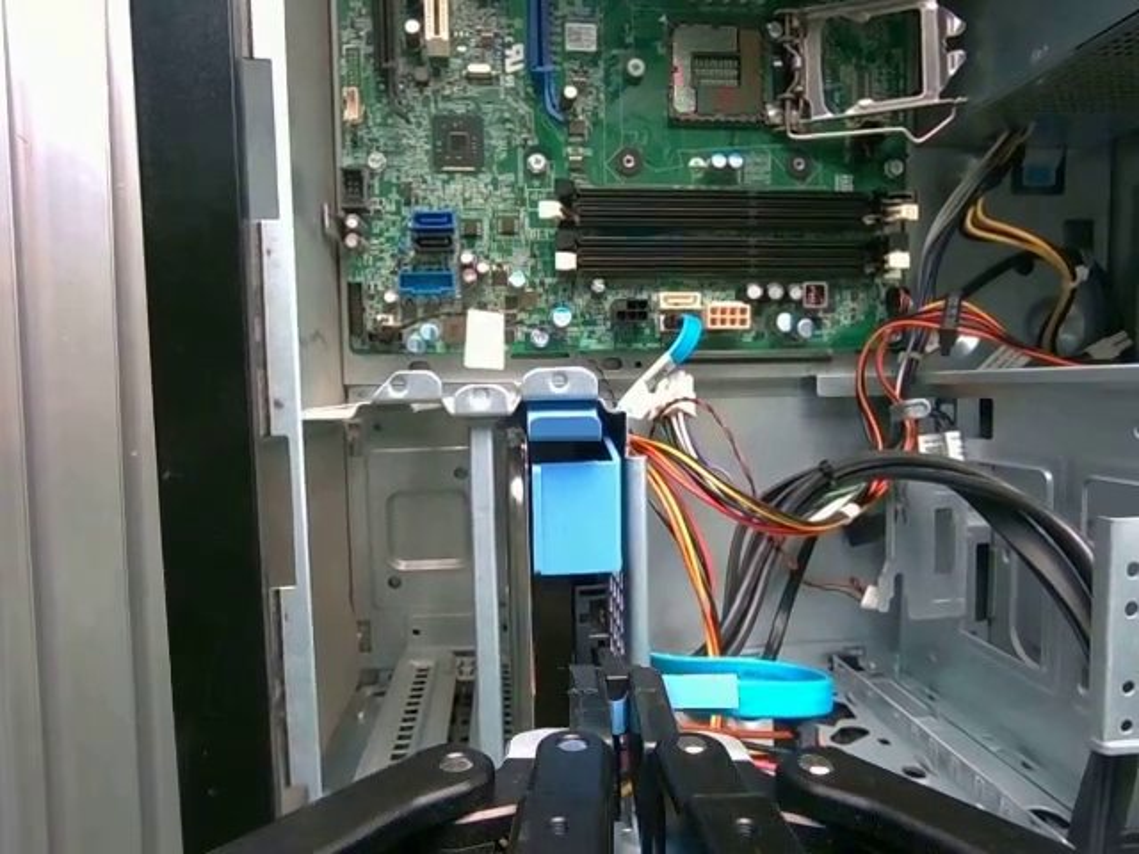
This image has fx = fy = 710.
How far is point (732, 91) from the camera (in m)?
0.307
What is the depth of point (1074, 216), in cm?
33.5
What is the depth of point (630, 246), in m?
0.302
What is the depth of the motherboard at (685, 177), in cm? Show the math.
Physical size: about 24.9 cm
Opposite edges: (340, 177), (904, 177)
Size in the image = 904 - 340 = 564 px
Distance from the camera = focal length * physical size / size in the image = 710 * 24.9 / 564 = 31.3 cm
